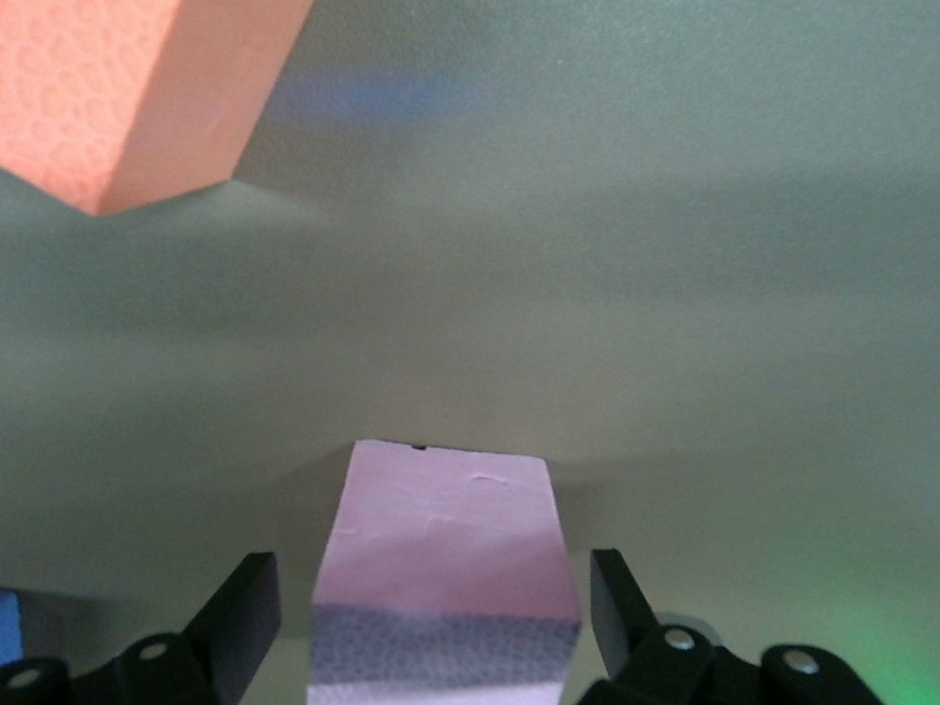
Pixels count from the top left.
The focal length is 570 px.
In the wrist camera frame, the gripper points at the orange block at column 132, row 99 by going up.
The left/right gap between the gripper fingers and the orange block at column 132, row 99 measures 1.5 inches left.
